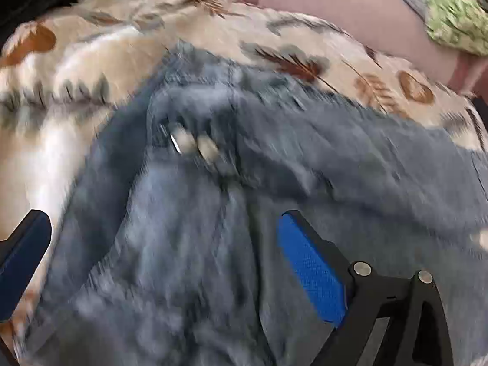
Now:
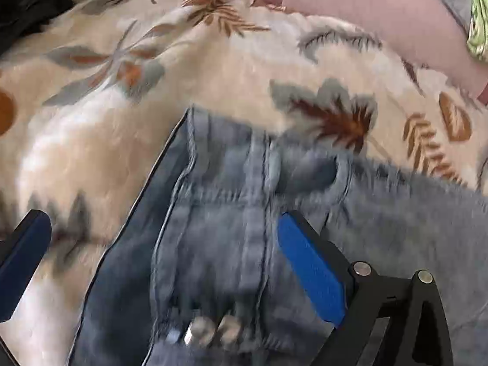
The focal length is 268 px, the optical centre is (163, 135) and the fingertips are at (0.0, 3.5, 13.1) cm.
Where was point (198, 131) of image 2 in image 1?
[185, 51]
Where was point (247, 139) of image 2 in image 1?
[219, 60]
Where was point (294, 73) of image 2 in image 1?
[260, 38]
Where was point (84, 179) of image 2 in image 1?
[106, 68]
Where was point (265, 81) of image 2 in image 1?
[236, 40]
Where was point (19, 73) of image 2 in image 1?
[59, 21]
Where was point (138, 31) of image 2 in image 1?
[145, 7]
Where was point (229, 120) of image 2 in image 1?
[207, 51]
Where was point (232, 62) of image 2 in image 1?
[212, 29]
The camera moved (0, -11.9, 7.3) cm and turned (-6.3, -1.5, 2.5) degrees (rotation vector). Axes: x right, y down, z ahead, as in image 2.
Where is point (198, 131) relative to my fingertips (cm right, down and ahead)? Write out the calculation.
In image 1: (185, 51)
Lens distortion: small
With the camera's turn undone = (185, 51) rotated by (6.3, 1.5, -2.5) degrees = (189, 16)
Parallax in y = 16 - 131 = -115 px
Pixels from centre = 16 - 135 = -119 px
Depth = (focal length · move down - pixels from centre · move ahead) / parallax = (268 · (-11.9) - (-119) · 7.3) / (-115) = (-3189.2 - (-868.7)) / (-115) = -2320.5 / (-115) = 20.2 cm
Right of the camera = (x - centre x) · depth / focal length = (198 - 163) · 20.2 / 268 = 2.6 cm
Down from the camera = (y - centre y) · depth / focal length = (131 - 135) · 20.2 / 268 = -0.3 cm
Offset = (right, down, depth) - fingertips = (2.6, -0.3, 20.2) - (0.0, 3.5, 13.1) = (2.6, -3.8, 7.1) cm
Between the fingers? no
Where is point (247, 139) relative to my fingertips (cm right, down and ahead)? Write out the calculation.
In image 1: (219, 60)
Lens distortion: small
With the camera's turn undone = (219, 60) rotated by (6.3, 1.5, -2.5) degrees = (225, 24)
Parallax in y = 24 - 139 = -115 px
Pixels from centre = 24 - 135 = -111 px
Depth = (focal length · move down - pixels from centre · move ahead) / parallax = (268 · (-11.9) - (-111) · 7.3) / (-115) = (-3189.2 - (-810.3)) / (-115) = -2378.9 / (-115) = 20.7 cm
Right of the camera ≈ 6.8 cm
Down from the camera ≈ 0.3 cm
Offset = (right, down, depth) - fingertips = (6.8, 0.3, 20.7) - (0.0, 3.5, 13.1) = (6.8, -3.2, 7.6) cm
Between the fingers? no
